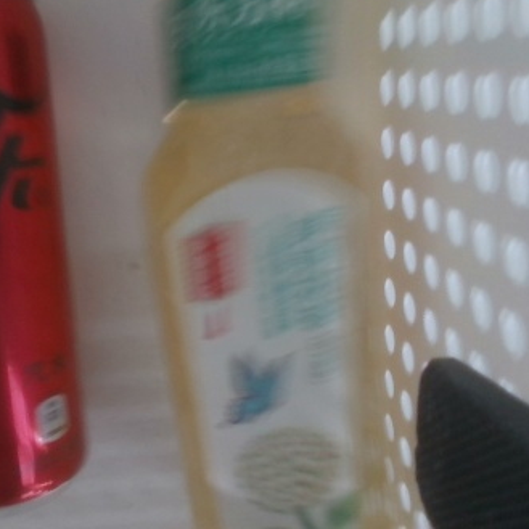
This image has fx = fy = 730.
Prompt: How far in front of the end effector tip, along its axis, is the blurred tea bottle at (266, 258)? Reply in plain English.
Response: 77 mm ahead.

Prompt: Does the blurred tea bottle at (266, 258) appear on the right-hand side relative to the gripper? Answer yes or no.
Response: Yes.

